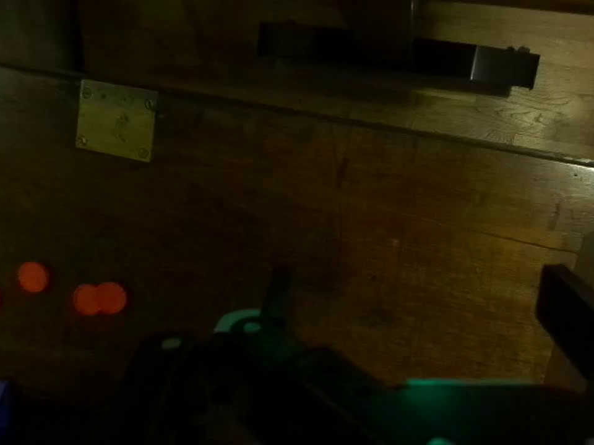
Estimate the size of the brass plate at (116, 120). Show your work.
Actual size ~ 6.6 cm
Edge pixels: (109, 154), (122, 85)
Size in the image = sqrt((122 - 109)**2 + (154 - 85)**2) = 70 px
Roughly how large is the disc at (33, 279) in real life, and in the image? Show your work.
Actual size ~ 3.2 cm
Edge pixels: (33, 262), (33, 292)
Size in the image = 292 - 262 = 30 px
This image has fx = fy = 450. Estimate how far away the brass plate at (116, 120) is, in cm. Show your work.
Distance from the camera = focal length * actual size / size in the image = 450 * 6.6 / 70 = 42.4 cm
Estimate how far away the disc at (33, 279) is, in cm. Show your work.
Distance from the camera = focal length * actual size / size in the image = 450 * 3.2 / 30 = 48.0 cm
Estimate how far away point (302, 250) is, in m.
0.417
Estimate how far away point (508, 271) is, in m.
0.389
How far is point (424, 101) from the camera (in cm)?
106.3
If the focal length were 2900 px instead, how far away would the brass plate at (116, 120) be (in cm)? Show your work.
Distance from the camera = focal length * actual size / size in the image = 2900 * 6.6 / 70 = 273.4 cm
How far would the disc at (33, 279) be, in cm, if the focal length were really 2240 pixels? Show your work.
Distance from the camera = focal length * actual size / size in the image = 2240 * 3.2 / 30 = 238.9 cm
